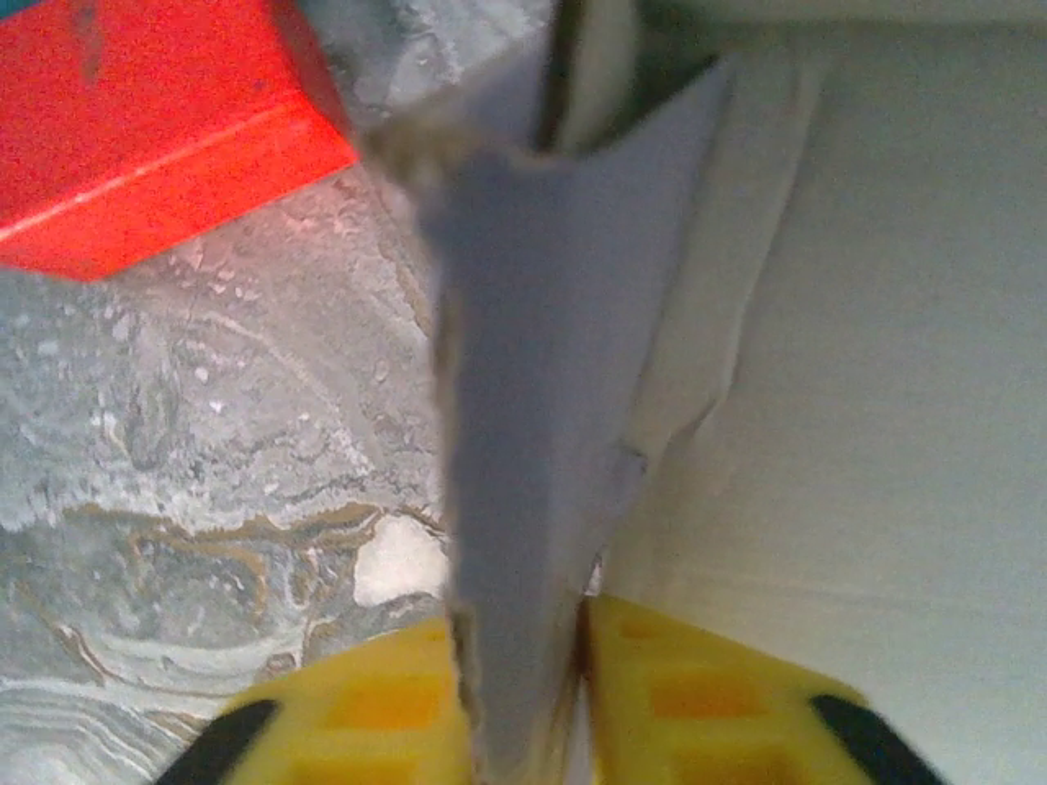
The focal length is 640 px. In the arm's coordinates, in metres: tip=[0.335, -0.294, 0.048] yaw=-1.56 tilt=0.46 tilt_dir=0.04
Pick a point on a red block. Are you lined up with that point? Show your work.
Red block: pixel (157, 118)
Where the gripper would land: (542, 583)
Offset right in the image: about -0.056 m
Offset up in the image: about 0.076 m
Image right, in the arm's axes = (cos(yaw), sin(yaw)) = (cos(-1.56), sin(-1.56)) = (0.011, -1.000)
Image up, in the arm's axes = (-sin(yaw), cos(yaw)) = (1.000, 0.011)
Move = offset right * image right + offset up * image up = -0.056 * (0.011, -1.000) + 0.076 * (1.000, 0.011) = (0.075, 0.057) m
Goal = tip + move = (0.335, -0.294) + (0.075, 0.057) = (0.410, -0.237) m
Length of the move = sqrt(0.075^2 + 0.057^2) = 0.094 m
Lined up (within 0.02 m)? 0.094 >= 0.02, so no
